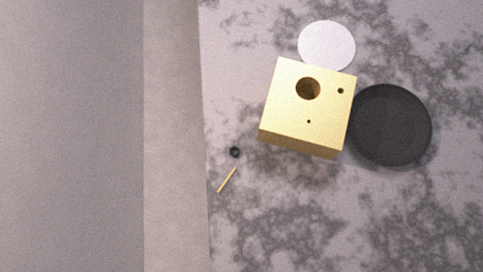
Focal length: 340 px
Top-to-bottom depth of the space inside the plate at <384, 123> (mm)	14
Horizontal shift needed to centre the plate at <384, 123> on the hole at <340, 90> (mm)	96
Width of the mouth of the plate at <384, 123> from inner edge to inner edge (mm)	136
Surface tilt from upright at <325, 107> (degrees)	90
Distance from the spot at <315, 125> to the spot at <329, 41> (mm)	190
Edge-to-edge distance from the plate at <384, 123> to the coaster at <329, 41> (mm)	52
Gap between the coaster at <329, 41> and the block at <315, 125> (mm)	29
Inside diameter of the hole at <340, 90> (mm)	10
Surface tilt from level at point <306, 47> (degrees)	0
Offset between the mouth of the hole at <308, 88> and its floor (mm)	62
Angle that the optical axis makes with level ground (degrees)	75
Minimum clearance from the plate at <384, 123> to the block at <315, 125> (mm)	6
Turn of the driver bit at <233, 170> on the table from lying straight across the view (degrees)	55
